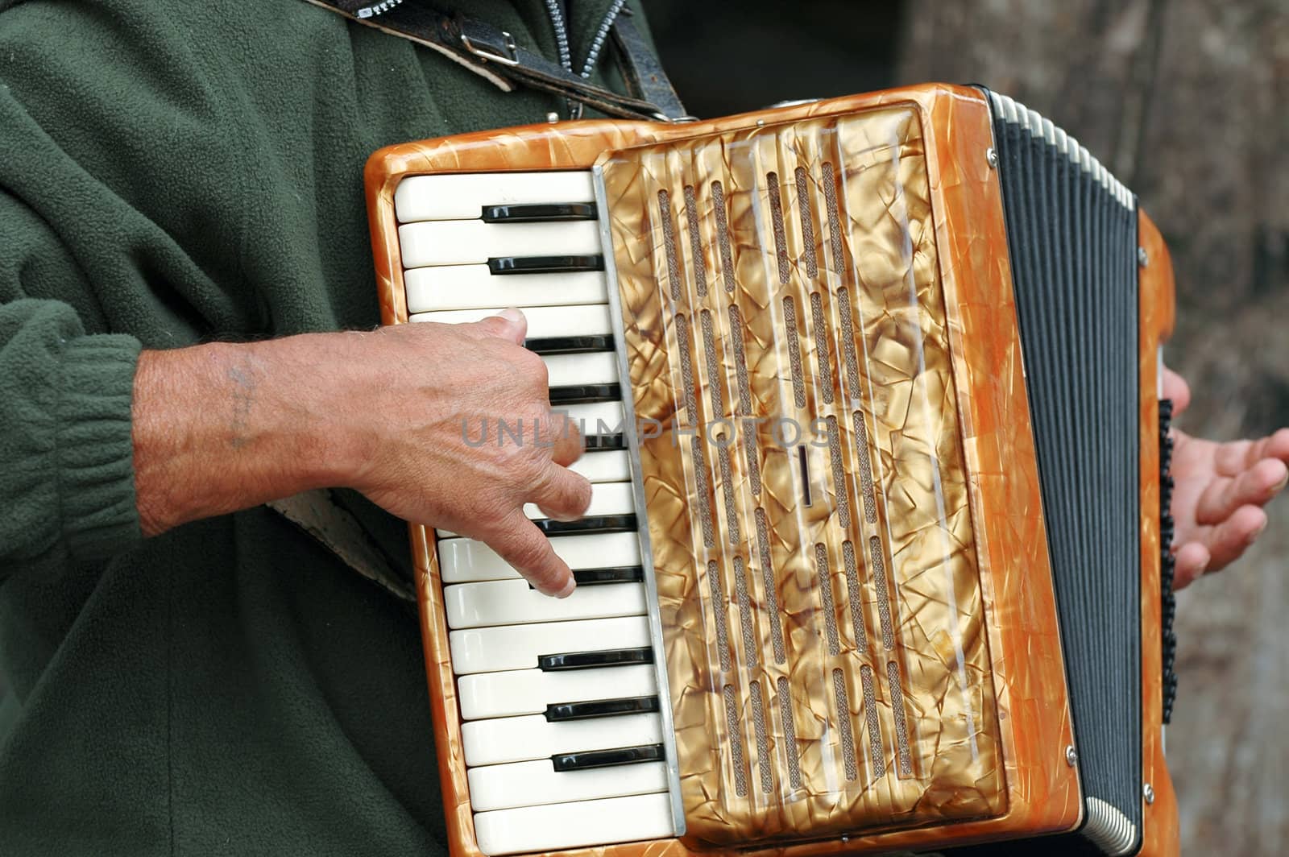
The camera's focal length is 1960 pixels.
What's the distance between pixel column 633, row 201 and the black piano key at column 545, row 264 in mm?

~48 millimetres

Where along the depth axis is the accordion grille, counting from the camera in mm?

~836 millimetres

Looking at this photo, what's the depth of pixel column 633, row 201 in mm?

~861 millimetres

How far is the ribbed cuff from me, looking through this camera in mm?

~763 millimetres

